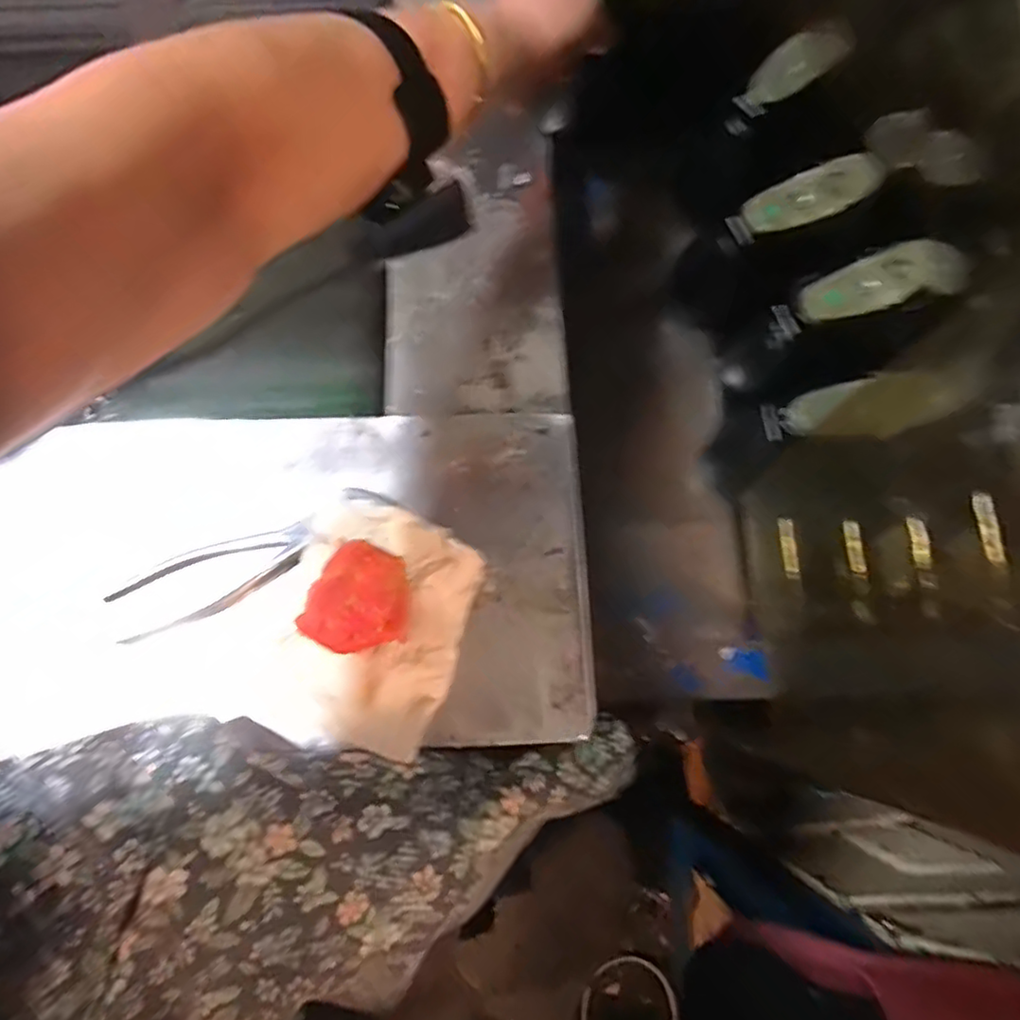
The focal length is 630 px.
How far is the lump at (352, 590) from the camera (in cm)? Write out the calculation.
Endpoints: (296, 618), (409, 618)
Real span ~ 7.0 cm
Apparent span = 409 - 296 = 113 px
Distance from the camera = focal length * real span / apparent span = 630 * 7.0 / 113 = 39.0 cm
